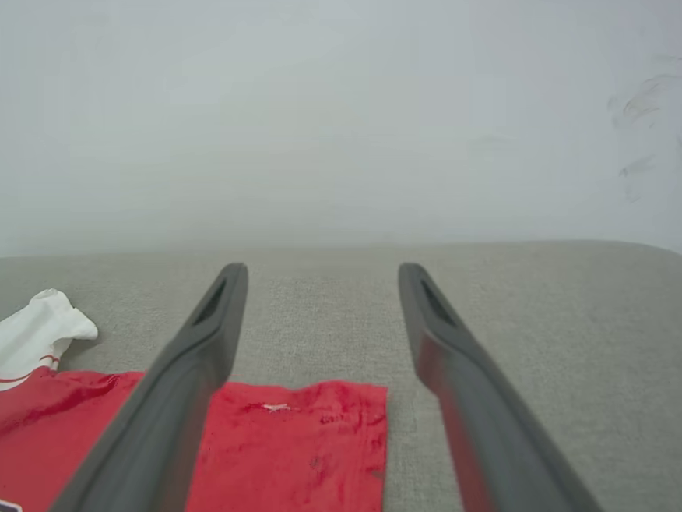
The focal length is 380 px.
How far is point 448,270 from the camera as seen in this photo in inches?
16.03

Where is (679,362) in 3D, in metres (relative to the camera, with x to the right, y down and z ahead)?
(0.252, 0.079, 0.289)

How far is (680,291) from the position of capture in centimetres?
36.6

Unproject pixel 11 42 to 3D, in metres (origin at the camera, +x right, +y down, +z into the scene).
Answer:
(-0.497, -0.323, 0.525)

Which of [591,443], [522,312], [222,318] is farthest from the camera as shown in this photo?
[522,312]

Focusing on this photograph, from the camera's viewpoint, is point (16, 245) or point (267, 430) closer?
point (267, 430)

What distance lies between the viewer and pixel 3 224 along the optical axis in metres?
0.719

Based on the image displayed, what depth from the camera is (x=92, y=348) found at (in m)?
0.335

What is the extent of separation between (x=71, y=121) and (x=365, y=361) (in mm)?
616

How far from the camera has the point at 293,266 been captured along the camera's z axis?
17.09 inches

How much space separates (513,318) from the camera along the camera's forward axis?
1.103ft

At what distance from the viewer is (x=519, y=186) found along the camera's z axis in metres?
0.583

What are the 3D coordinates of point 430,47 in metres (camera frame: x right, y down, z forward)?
(0.115, -0.268, 0.492)

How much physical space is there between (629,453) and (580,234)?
17.90 inches

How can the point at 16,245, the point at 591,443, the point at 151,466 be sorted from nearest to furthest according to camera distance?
the point at 151,466
the point at 591,443
the point at 16,245

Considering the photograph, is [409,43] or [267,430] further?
[409,43]

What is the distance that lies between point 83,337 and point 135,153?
367mm

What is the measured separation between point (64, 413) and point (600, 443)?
0.374 m

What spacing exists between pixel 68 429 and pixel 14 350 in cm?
14.4

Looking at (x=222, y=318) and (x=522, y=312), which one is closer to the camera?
(x=222, y=318)

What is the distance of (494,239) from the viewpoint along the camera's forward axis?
2.080 feet

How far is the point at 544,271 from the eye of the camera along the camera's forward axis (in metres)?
0.396

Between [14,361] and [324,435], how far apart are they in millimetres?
303
